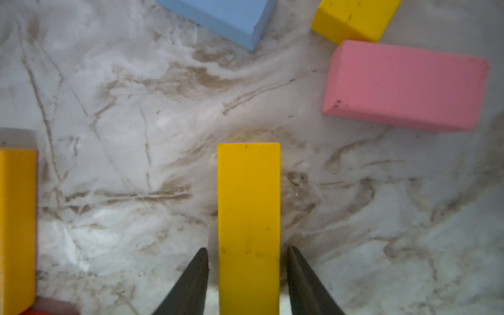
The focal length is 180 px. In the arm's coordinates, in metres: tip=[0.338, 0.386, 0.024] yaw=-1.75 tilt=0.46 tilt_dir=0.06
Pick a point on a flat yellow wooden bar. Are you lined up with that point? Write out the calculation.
Flat yellow wooden bar: pixel (248, 196)
Where the gripper would land: (249, 257)
Error right in the image ≈ 0.001 m
Error up in the image ≈ 0.034 m
Image right, in the arm's axes = (cos(yaw), sin(yaw)) = (cos(-1.75), sin(-1.75)) = (-0.178, -0.984)
Image up, in the arm's axes = (-sin(yaw), cos(yaw)) = (0.984, -0.178)
Move = error right × image right + error up × image up = 0.001 × (-0.178, -0.984) + 0.034 × (0.984, -0.178) = (0.033, -0.007) m
New position = tip + move = (0.338, 0.386) + (0.033, -0.007) = (0.371, 0.379) m
Distance to move = √(0.033² + (-0.007)²) = 0.034 m
Lined up (within 0.02 m)? 0.034 ≥ 0.02, so no
